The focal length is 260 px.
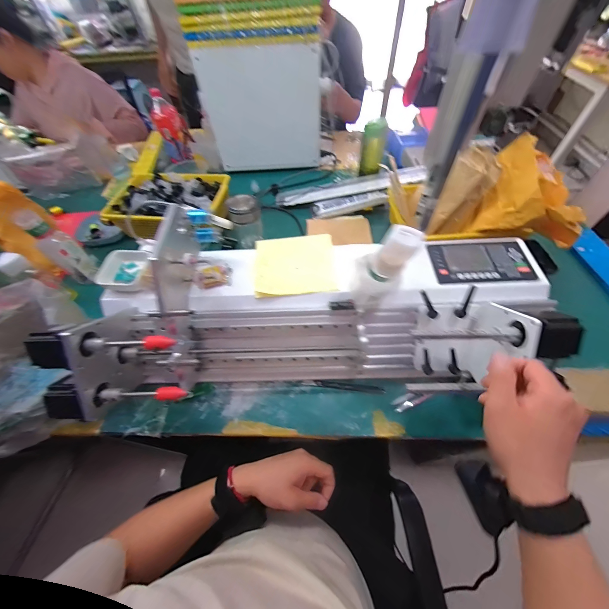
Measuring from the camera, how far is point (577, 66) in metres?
1.592

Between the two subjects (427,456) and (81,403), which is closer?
(81,403)

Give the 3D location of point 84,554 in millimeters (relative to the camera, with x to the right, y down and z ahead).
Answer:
(-269, 306, 319)

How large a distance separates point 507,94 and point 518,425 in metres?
0.825

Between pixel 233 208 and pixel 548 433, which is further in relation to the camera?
pixel 233 208

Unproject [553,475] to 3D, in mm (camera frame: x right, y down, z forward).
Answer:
(236, 162, 247)

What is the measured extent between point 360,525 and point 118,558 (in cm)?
48.9

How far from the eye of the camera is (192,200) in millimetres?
816

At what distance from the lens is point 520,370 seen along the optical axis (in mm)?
298

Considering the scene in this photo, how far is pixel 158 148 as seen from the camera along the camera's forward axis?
1.307 meters

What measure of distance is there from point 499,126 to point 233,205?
0.726 m

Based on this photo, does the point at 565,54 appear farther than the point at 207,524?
Yes

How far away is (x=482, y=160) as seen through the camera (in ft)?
1.820

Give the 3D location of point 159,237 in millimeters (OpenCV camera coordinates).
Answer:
(-217, -100, 388)

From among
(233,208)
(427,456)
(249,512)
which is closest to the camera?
(249,512)

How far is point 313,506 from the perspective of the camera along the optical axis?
16.53 inches

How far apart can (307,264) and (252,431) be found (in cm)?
32.8

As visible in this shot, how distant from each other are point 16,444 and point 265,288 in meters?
0.511

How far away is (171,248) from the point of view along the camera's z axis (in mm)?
392

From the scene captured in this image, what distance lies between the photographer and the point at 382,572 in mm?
538

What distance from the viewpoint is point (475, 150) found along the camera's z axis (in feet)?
1.905

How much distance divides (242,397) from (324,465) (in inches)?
7.41

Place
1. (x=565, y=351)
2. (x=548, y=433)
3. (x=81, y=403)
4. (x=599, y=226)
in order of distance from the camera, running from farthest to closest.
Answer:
(x=599, y=226) > (x=81, y=403) > (x=565, y=351) > (x=548, y=433)
